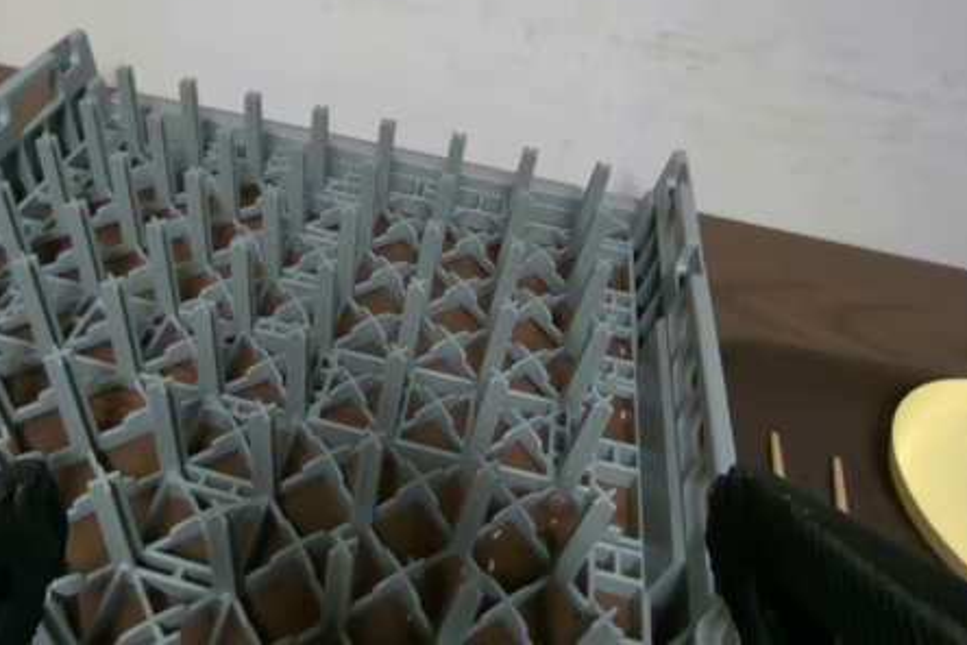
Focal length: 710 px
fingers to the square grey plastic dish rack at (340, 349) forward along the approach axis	12.3 in
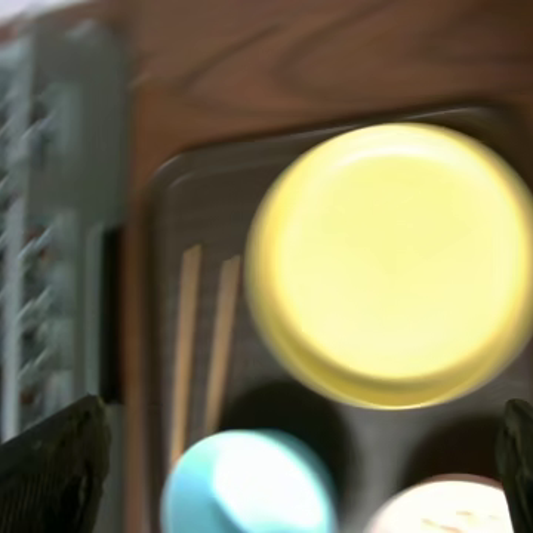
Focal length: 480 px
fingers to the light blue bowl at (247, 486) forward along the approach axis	7.2 in
